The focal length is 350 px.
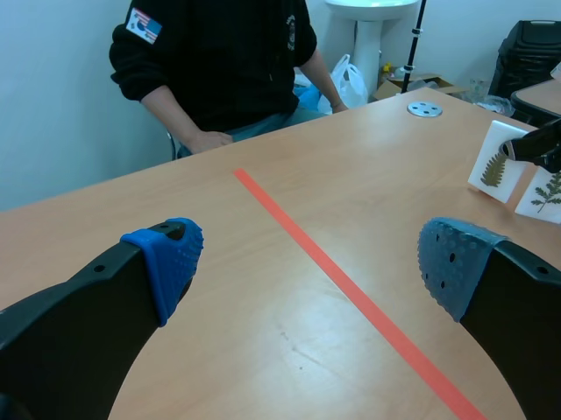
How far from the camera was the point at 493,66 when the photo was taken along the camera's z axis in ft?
7.555

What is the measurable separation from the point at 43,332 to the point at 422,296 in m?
0.393

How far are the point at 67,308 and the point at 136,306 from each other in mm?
25

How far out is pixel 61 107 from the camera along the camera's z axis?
33.17 inches

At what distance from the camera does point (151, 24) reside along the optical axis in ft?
2.494

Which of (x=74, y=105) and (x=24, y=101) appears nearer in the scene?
(x=24, y=101)

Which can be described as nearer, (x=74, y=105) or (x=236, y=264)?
(x=236, y=264)

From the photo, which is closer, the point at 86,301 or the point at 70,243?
the point at 86,301

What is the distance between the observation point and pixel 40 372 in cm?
6.4

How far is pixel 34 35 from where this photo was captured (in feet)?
2.435

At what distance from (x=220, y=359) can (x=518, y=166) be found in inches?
18.38

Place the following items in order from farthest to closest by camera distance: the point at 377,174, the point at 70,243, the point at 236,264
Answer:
the point at 377,174 → the point at 70,243 → the point at 236,264

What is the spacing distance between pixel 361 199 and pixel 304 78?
1.988 meters

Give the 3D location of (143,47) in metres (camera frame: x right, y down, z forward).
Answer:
(-0.323, -0.391, 0.788)

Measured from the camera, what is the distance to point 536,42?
194.1 centimetres

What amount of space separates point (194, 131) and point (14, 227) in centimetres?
48.3

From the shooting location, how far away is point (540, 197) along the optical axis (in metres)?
0.468

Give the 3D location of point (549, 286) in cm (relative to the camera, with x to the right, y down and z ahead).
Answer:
(6.1, 1.6, 7.9)

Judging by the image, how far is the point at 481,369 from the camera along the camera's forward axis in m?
0.327

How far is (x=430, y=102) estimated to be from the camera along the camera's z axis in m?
0.811

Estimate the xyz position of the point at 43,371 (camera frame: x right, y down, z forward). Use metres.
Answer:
(-0.046, 0.030, 0.065)

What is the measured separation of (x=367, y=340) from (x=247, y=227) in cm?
22.4

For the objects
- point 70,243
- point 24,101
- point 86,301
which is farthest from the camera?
point 24,101
